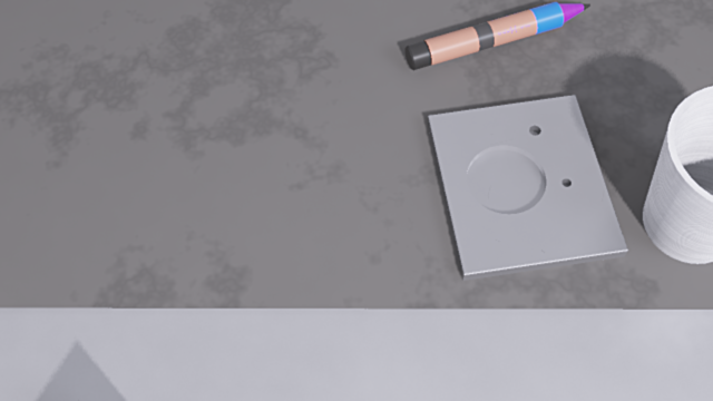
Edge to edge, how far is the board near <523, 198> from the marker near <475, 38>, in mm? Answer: 37
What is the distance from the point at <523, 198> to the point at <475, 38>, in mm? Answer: 110
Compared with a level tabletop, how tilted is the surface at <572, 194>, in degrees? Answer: 0
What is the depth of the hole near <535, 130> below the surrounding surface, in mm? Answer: 7
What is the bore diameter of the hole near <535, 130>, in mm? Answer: 7
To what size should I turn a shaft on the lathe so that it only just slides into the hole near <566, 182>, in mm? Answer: 6
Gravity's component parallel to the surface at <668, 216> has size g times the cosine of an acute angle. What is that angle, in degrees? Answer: 8
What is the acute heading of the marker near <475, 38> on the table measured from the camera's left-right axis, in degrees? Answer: 19
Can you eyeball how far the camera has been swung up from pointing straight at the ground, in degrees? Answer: 28
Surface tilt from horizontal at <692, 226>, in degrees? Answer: 82
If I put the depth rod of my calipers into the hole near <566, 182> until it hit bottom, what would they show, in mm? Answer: 6
